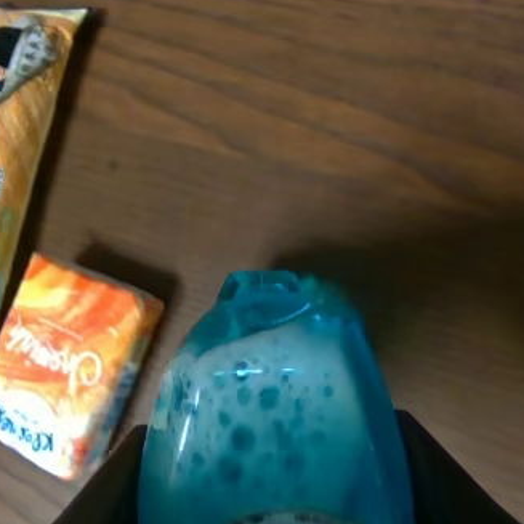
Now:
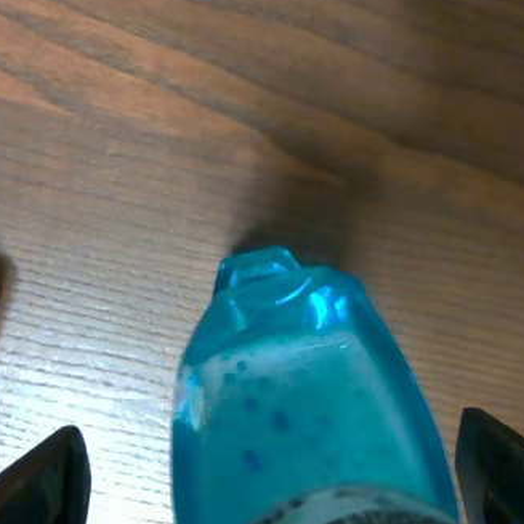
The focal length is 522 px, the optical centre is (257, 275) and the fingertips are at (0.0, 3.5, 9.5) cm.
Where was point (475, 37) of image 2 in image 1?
out of view
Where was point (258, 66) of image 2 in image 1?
[412, 111]
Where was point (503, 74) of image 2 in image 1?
out of view
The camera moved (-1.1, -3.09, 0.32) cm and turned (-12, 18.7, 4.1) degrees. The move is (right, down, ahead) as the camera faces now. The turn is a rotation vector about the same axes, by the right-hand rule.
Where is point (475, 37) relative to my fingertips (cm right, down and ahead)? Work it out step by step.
Same point in image 1: out of view, so can't triangulate
Depth ≈ 19.2 cm
Right of the camera = (x − centre x) × depth / focal length = (475 − 257) × 19.2 / 522 = 8.0 cm
Down from the camera = (y − centre y) × depth / focal length = (37 − 275) × 19.2 / 522 = -8.8 cm
From the fingertips = (right, down, depth) − fingertips = (8.0, -8.8, 19.2) − (0.0, 3.5, 9.5) = (8.0, -12.3, 9.7) cm
Is that point where the fingertips would close? no
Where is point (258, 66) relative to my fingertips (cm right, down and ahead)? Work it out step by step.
Same point in image 1: (412, 111)
Lens distortion: small
Without the rotation = (412, 111) rotated by (12, -18.7, -4.1) degrees = (226, -16)
Parallax in y = -16 − 66 = -82 px
Pixels from centre = -16 − 275 = -291 px
Depth = (focal length × move down − pixels from centre × move ahead) / parallax = (522 × (-3.09) − (-291) × 0.32) / (-82) = (-1612.98 − (-93.12)) / (-82) = -1519.86 / (-82) = 18.5 cm
Right of the camera = (x − centre x) × depth / focal length = (258 − 257) × 18.5 / 522 = 0.0 cm
Down from the camera = (y − centre y) × depth / focal length = (66 − 275) × 18.5 / 522 = -7.4 cm
From the fingertips = (right, down, depth) − fingertips = (0.0, -7.4, 18.5) − (0.0, 3.5, 9.5) = (0.0, -10.9, 9.0) cm
Is that point where the fingertips would close? no
